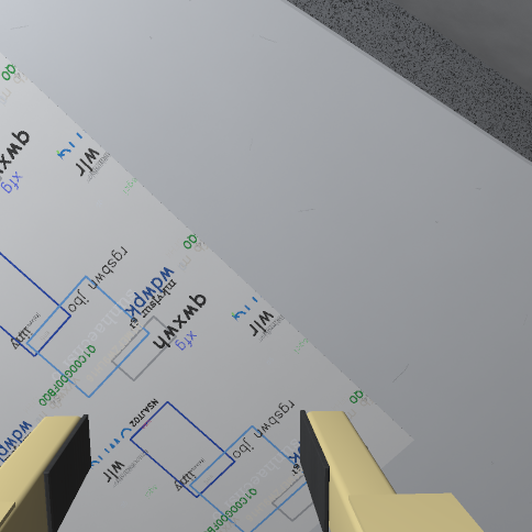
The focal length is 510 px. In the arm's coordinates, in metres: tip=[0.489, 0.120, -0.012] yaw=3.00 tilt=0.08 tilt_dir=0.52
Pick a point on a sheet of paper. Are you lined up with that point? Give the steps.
Sheet of paper: pixel (62, 314)
Spot straight below the gripper: (213, 361)
Offset right in the picture ≈ -0.074 m
Offset up in the picture ≈ 0.024 m
Picture right, in the arm's axes = (cos(yaw), sin(yaw)) = (cos(3.00), sin(3.00)) = (-0.990, 0.141)
Picture up, in the arm's axes = (-sin(yaw), cos(yaw)) = (-0.141, -0.990)
Move = offset right × picture right + offset up × picture up = -0.074 × (-0.990, 0.141) + 0.024 × (-0.141, -0.990) = (0.070, -0.034) m
Target = tip + move = (0.489, 0.120) + (0.070, -0.034) = (0.559, 0.086) m
Length of the move = √(0.070² + (-0.034)²) = 0.078 m
Lined up (within 0.02 m)? 0.078 ≥ 0.02, so no
